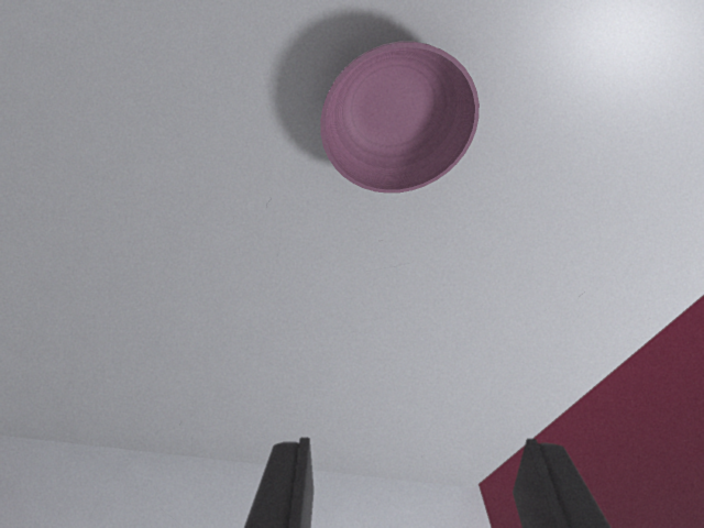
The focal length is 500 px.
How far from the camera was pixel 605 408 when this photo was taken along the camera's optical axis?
2117 mm

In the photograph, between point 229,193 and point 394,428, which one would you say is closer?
point 229,193

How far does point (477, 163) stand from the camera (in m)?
0.411

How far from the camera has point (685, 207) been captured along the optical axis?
1.529 ft

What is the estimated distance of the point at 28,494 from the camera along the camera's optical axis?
1.830ft

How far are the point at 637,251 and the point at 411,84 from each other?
0.984ft

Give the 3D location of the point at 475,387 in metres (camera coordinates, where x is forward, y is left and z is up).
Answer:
(0.626, -0.154, -0.154)

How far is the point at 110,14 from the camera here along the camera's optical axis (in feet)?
1.024

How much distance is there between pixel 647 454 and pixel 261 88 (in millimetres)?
2785

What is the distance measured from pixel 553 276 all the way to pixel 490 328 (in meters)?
0.089

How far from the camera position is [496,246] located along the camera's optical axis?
47.4cm

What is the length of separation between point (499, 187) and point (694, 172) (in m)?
0.174

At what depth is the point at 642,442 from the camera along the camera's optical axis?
236.1 cm

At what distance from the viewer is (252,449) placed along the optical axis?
0.668m

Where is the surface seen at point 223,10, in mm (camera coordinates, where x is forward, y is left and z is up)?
(317, 81, 159)

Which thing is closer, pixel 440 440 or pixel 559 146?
pixel 559 146

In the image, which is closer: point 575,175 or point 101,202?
point 101,202
